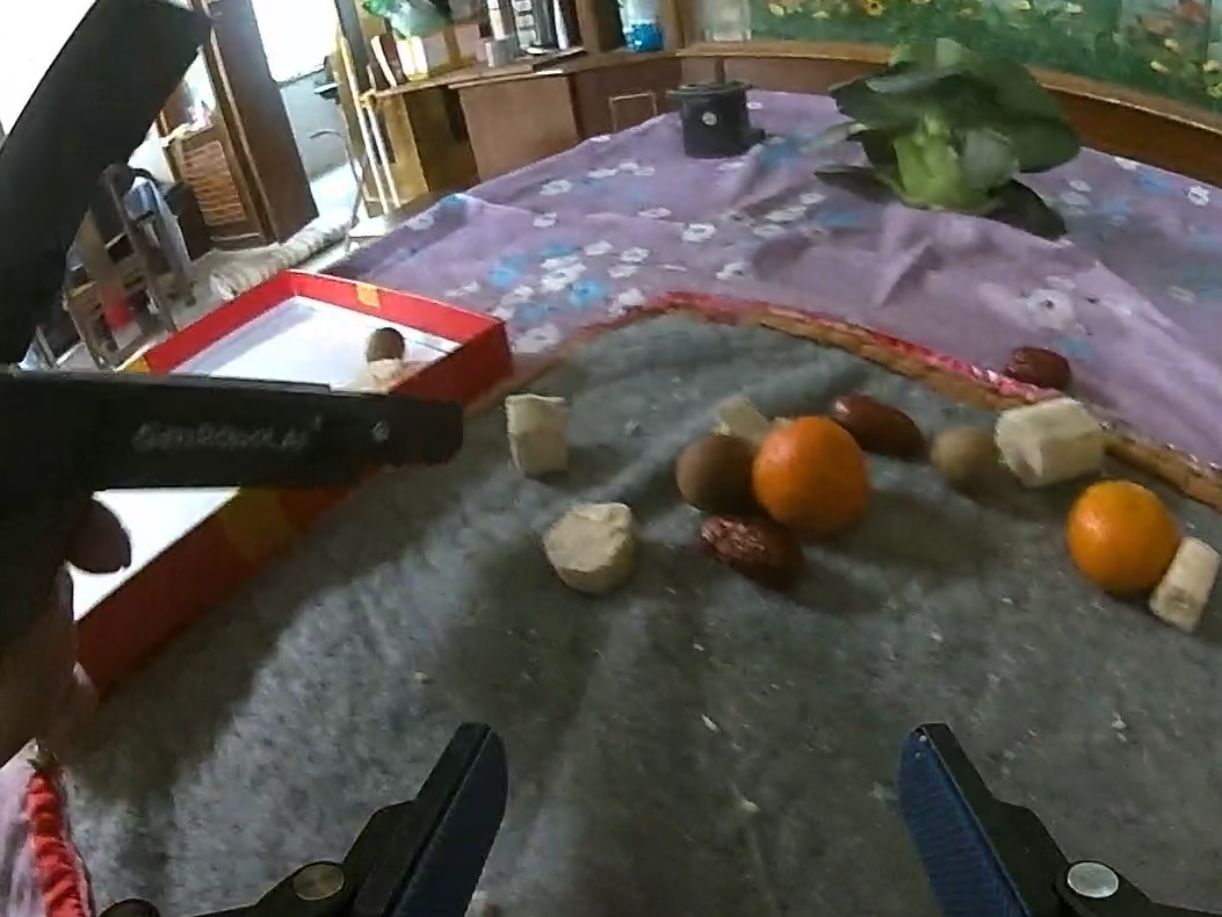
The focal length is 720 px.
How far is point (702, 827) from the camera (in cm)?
15.7
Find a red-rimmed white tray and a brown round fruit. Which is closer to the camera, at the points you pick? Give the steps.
Red-rimmed white tray: pixel (302, 329), depth ≈ 38.3 cm
Brown round fruit: pixel (715, 466), depth ≈ 21.4 cm
Depths: 21.4 < 38.3
Answer: brown round fruit
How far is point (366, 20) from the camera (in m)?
1.48
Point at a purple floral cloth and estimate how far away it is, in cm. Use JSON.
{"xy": [1185, 303], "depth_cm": 31.1}
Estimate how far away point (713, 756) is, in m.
0.17
